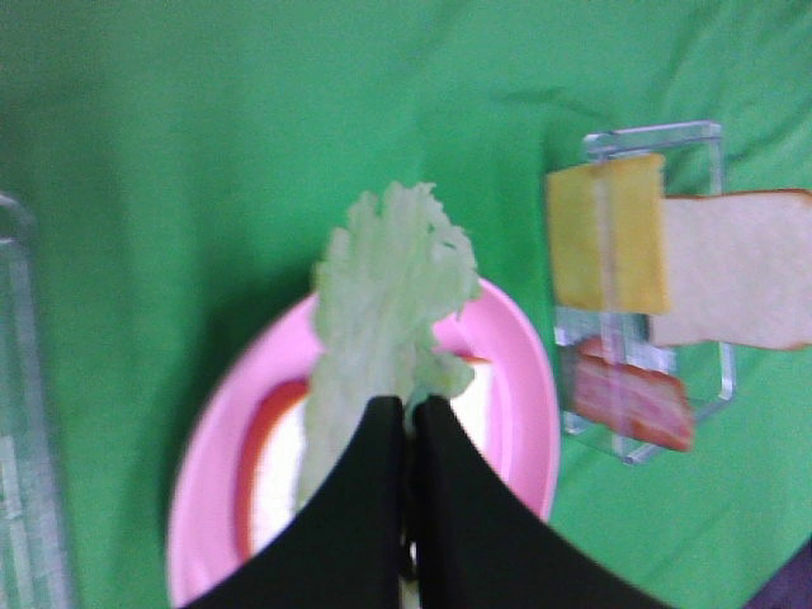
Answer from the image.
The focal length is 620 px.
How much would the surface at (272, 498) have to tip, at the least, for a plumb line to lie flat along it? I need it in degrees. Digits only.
87
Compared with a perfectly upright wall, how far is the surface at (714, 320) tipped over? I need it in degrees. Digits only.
8
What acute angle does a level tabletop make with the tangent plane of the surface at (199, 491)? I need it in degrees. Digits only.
44
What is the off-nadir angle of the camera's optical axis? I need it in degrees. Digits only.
38
